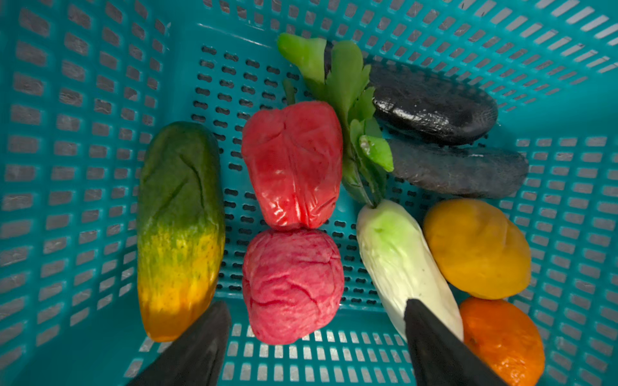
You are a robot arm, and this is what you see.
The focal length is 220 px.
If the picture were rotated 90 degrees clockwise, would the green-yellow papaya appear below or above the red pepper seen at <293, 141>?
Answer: Above.
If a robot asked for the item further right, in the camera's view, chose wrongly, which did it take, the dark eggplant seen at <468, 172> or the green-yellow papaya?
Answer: The green-yellow papaya.
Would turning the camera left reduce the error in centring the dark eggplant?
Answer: No.
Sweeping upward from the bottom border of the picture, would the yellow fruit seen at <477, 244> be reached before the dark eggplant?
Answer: Yes.
